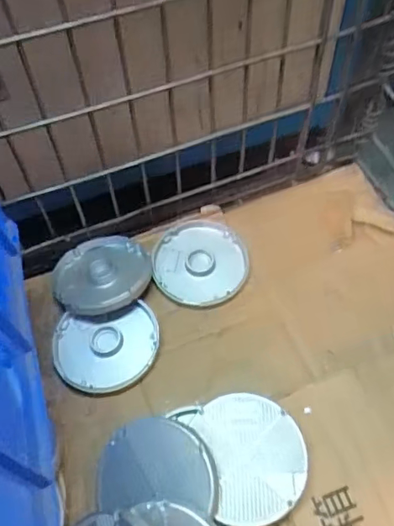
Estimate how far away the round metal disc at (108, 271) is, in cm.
72.7
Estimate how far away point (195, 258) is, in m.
0.74
